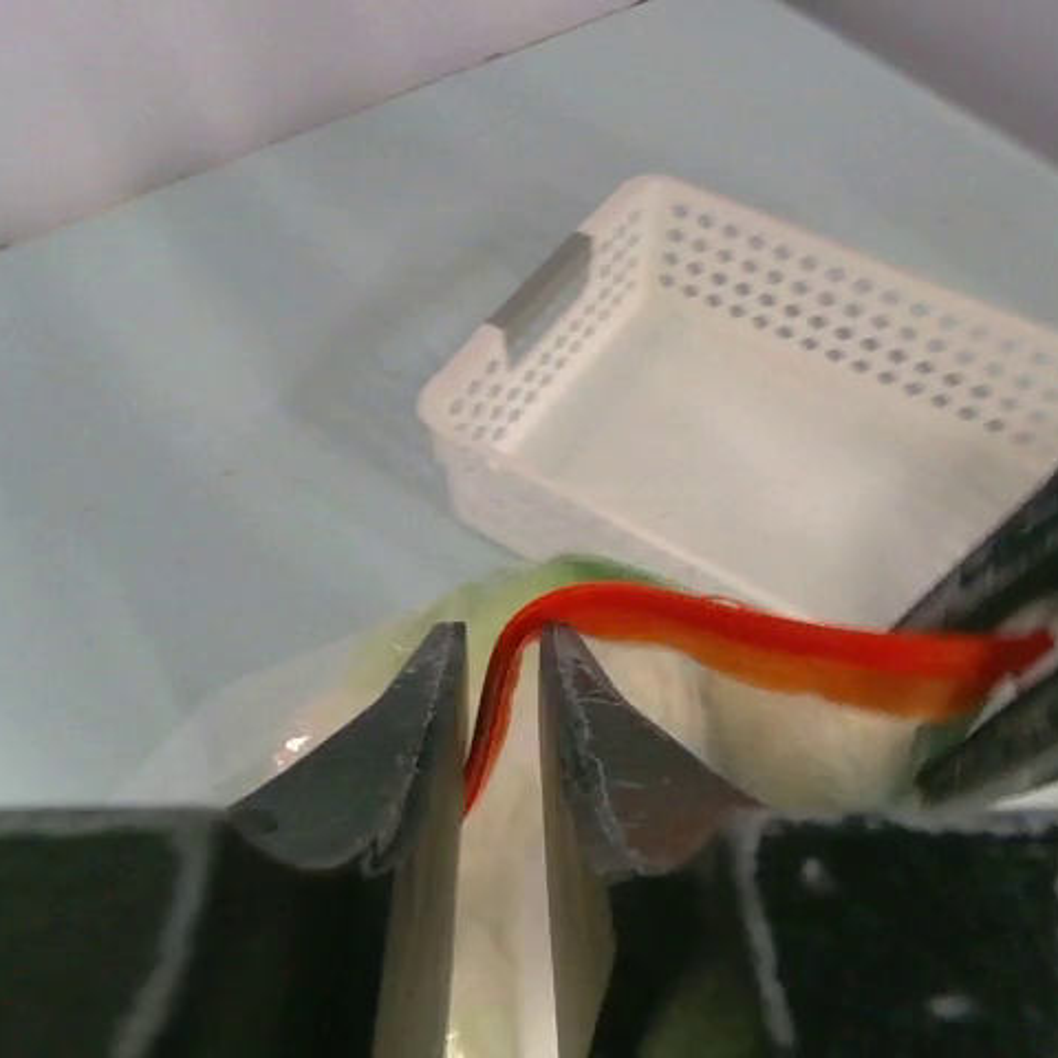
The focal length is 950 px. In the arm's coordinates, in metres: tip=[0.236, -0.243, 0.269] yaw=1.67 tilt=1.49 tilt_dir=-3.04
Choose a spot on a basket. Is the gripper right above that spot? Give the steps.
Basket: pixel (730, 408)
Going straight down, the gripper lands at: (513, 979)
Offset right in the image: about 0.118 m
Offset up in the image: about 0.288 m
Image right, in the arm's axes = (cos(yaw), sin(yaw)) = (cos(1.67), sin(1.67)) = (-0.099, 0.995)
Image up, in the arm's axes = (-sin(yaw), cos(yaw)) = (-0.995, -0.099)
Move = offset right * image right + offset up * image up = 0.118 * (-0.099, 0.995) + 0.288 * (-0.995, -0.099) = (-0.298, 0.089) m
New position = tip + move = (0.236, -0.243) + (-0.298, 0.089) = (-0.062, -0.154) m
Distance to move = sqrt((-0.298)^2 + 0.089^2) = 0.311 m
Lined up (within 0.02 m)? 0.311 >= 0.02, so no
